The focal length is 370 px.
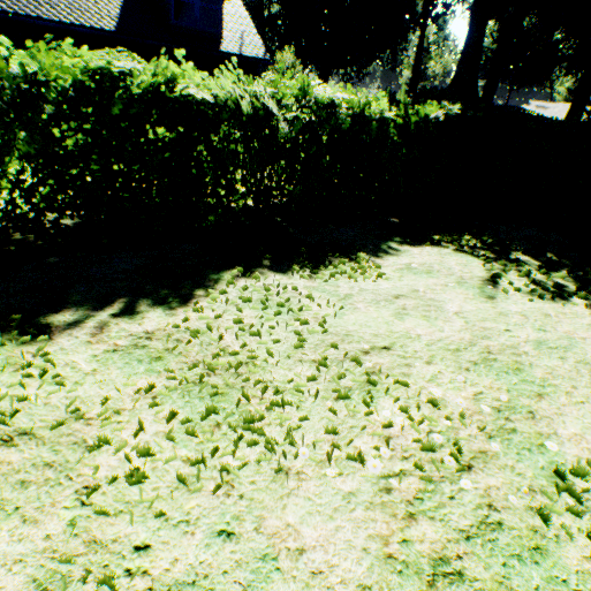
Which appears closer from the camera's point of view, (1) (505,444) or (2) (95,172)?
(1) (505,444)

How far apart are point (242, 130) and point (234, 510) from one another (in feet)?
16.4

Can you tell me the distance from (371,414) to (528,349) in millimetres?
2110

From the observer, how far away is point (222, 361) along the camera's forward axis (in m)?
3.26

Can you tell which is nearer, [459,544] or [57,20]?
[459,544]

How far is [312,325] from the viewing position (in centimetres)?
384

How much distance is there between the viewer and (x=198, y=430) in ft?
8.77

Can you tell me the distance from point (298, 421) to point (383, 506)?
2.63ft

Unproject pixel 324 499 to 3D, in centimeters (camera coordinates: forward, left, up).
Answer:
(224, -17, -124)

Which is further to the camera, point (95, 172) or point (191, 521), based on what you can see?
point (95, 172)

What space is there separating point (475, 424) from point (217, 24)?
54.7 feet

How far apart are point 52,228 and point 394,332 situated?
446 centimetres

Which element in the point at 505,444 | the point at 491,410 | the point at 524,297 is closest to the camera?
the point at 505,444

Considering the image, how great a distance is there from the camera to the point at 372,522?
2.12 m

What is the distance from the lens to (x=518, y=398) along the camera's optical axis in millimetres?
3242

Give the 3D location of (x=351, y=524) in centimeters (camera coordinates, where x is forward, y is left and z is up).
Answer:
(210, -31, -129)

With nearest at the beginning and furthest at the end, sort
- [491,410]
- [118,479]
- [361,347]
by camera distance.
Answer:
1. [118,479]
2. [491,410]
3. [361,347]

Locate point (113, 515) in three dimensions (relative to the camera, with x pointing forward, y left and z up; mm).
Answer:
(2111, 1062, -1281)

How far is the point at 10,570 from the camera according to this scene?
1.80 m

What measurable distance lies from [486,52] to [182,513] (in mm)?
56033

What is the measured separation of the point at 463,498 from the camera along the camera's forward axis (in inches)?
91.6

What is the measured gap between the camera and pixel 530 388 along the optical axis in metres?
3.36

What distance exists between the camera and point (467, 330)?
4106 millimetres
